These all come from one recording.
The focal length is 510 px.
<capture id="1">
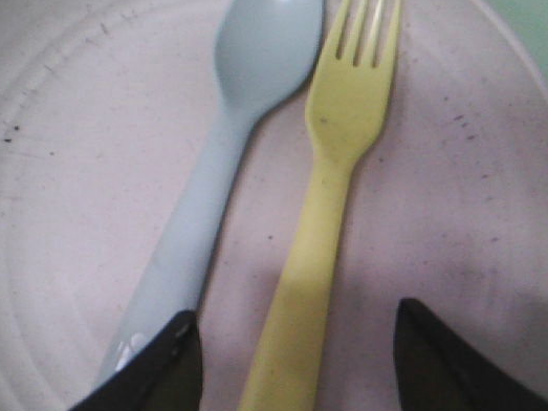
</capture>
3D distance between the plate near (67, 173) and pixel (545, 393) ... 0.16 meters
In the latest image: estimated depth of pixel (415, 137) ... 0.17 meters
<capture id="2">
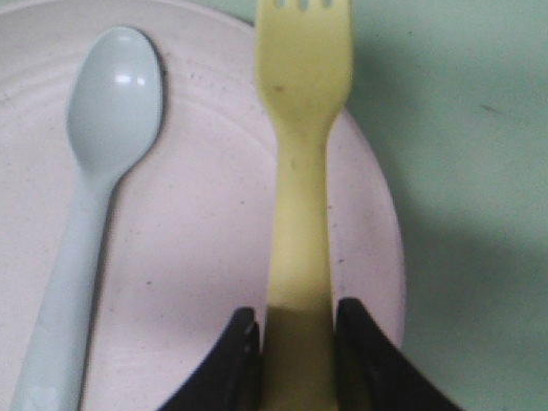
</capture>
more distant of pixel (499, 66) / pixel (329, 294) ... pixel (499, 66)
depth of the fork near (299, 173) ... 0.13 meters
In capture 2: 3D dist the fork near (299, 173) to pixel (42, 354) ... 0.13 meters
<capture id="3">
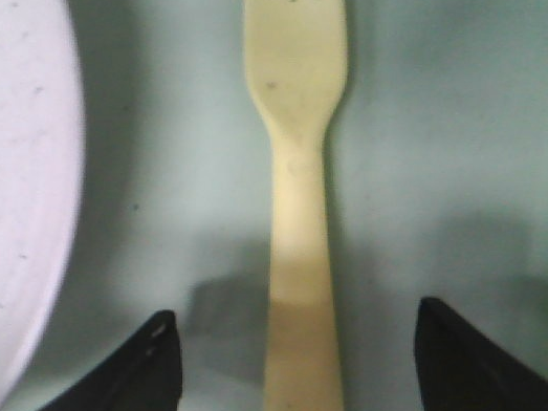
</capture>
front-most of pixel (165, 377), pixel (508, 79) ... pixel (165, 377)
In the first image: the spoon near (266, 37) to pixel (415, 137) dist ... 0.06 meters
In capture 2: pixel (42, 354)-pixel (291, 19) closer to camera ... pixel (291, 19)
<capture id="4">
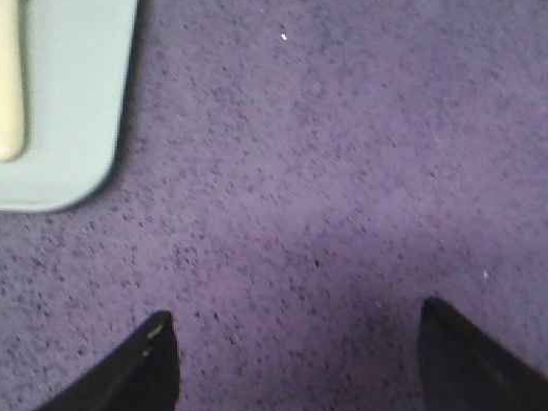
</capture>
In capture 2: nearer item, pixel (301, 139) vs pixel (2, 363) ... pixel (301, 139)
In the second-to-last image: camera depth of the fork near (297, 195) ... 0.13 meters
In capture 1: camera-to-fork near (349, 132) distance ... 0.16 meters
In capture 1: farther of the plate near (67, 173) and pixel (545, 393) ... the plate near (67, 173)
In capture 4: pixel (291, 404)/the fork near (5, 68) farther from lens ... the fork near (5, 68)
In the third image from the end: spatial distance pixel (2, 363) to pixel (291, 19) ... 0.16 meters
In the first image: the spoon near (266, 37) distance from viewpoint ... 0.17 meters
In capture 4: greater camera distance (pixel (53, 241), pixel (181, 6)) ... pixel (181, 6)
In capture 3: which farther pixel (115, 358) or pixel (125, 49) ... pixel (125, 49)
